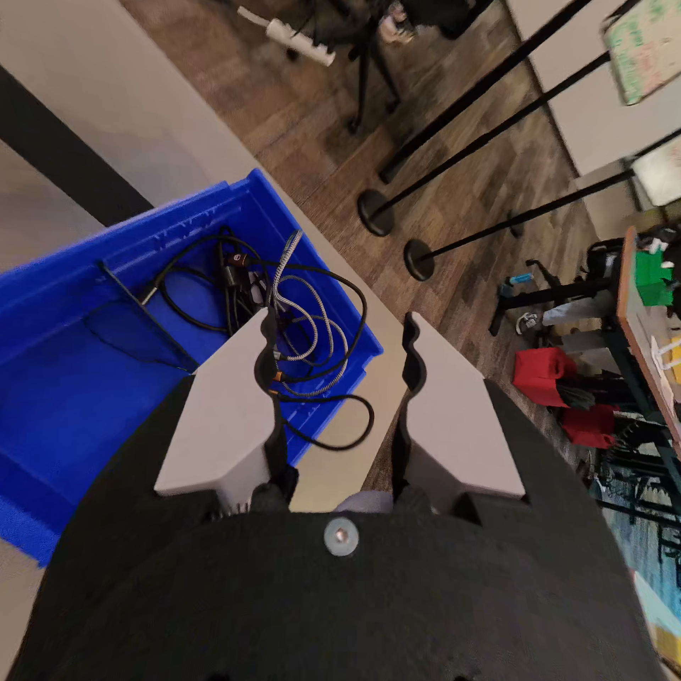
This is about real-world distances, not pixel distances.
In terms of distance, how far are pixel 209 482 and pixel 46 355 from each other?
0.899ft

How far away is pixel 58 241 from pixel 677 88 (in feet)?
15.15

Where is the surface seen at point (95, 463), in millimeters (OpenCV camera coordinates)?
(-208, 104, 243)

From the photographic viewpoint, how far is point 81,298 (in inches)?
8.80

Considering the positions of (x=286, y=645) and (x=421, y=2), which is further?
(x=421, y=2)

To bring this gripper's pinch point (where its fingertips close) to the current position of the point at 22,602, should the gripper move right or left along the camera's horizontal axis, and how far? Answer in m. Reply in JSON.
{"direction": "left", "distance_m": 0.237}

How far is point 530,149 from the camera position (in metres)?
2.82

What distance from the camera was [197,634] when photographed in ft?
0.13

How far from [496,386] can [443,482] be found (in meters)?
0.04

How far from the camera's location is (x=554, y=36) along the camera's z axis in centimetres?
272.6

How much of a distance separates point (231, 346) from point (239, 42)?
5.444ft

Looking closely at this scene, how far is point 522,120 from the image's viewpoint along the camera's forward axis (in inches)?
109.24

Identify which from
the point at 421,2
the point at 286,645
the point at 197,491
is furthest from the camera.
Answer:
the point at 421,2

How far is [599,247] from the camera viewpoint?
7.154 ft

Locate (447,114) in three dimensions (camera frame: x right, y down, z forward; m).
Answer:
(0.519, -1.096, 1.382)

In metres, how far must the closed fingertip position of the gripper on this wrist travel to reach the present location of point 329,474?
0.29

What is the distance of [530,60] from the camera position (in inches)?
115.81

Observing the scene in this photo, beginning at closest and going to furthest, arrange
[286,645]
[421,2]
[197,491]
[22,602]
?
[286,645], [197,491], [22,602], [421,2]

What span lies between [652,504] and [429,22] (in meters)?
4.83

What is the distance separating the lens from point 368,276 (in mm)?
1434

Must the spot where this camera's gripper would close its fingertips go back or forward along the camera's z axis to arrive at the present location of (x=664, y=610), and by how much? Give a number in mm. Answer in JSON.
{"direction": "forward", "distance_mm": 852}

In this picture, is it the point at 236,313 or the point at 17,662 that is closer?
the point at 17,662

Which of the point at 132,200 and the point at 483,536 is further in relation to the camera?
the point at 132,200

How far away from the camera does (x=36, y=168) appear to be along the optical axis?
244 millimetres

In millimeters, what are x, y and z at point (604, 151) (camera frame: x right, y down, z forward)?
(2923, -2094, 3162)

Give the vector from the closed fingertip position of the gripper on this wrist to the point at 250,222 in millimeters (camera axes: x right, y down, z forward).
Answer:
(-93, -107, 141)

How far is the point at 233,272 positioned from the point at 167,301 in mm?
71
